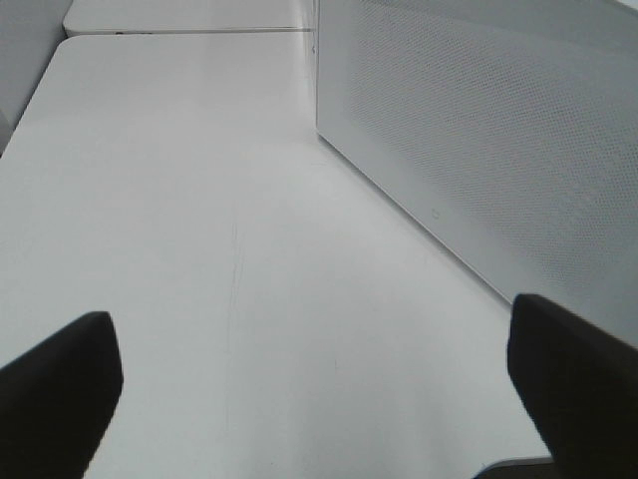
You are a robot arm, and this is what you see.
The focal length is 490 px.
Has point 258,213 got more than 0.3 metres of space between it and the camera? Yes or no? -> yes
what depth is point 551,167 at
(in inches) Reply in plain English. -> Seen from the camera, point 551,167 lies at a depth of 12.7 inches.
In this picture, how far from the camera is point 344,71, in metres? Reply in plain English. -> Point 344,71 appears at a camera distance of 0.466 metres.
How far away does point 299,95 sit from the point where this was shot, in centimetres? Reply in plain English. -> In camera coordinates, point 299,95 has a depth of 61.3 centimetres.
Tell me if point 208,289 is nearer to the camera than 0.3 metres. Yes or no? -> no
